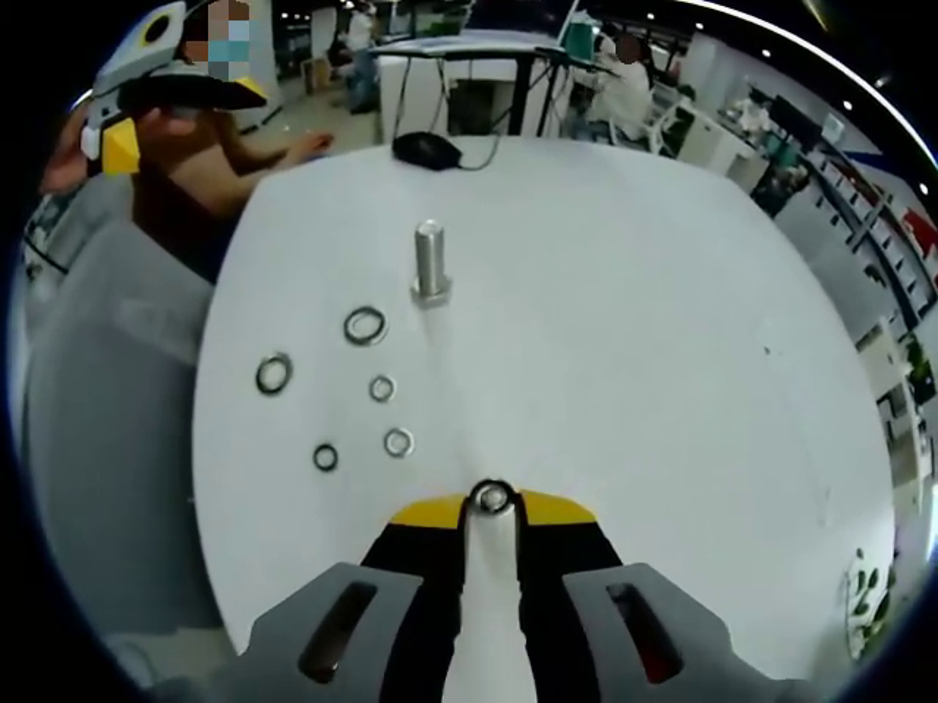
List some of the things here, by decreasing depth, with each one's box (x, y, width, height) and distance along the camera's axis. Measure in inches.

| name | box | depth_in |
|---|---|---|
| white chair | [607, 95, 44, 56] | 53.4 |
| white chair | [642, 97, 54, 61] | 50.7 |
| black computer mouse | [391, 132, 71, 39] | 13.4 |
| silver metal bolt | [413, 220, 38, 88] | 8.9 |
| silver metal bolt | [479, 485, 30, 28] | 4.7 |

